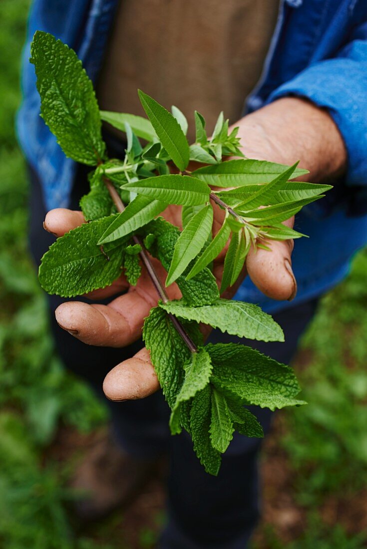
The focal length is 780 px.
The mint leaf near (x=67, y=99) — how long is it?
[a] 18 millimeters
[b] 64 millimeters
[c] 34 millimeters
b
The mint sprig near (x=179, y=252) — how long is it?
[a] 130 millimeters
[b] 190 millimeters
b
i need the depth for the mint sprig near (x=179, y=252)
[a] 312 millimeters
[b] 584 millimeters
a
